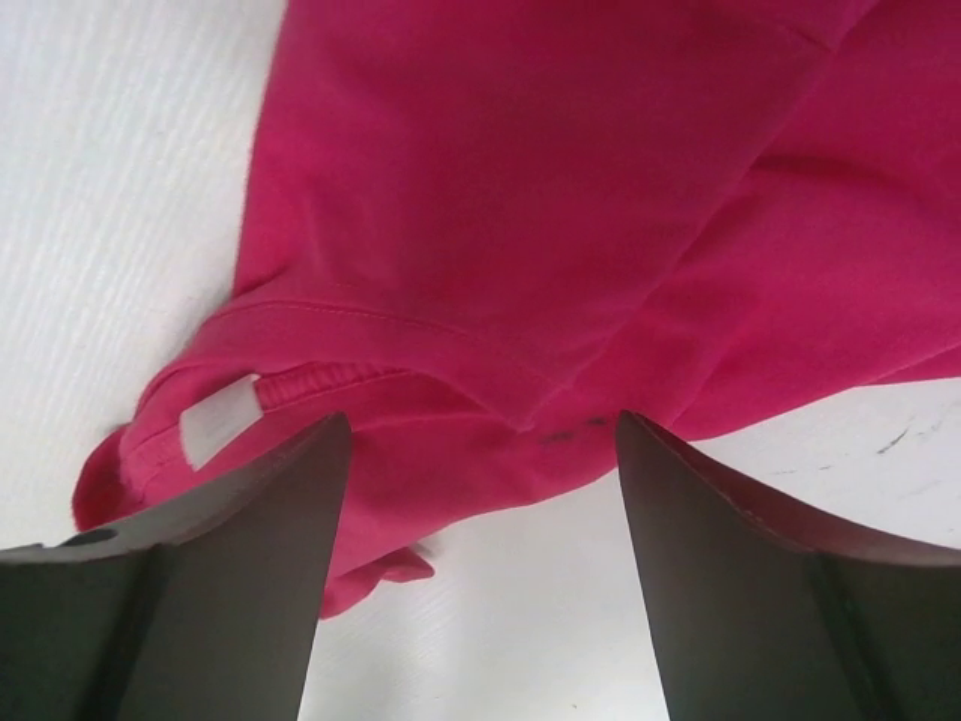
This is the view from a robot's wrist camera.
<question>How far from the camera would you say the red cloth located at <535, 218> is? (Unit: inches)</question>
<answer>6.0 inches</answer>
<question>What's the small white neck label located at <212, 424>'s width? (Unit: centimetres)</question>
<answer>2.8 centimetres</answer>
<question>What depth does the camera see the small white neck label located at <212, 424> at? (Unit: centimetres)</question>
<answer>17.9 centimetres</answer>
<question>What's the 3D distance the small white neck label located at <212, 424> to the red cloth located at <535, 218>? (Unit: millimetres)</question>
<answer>116 millimetres</answer>
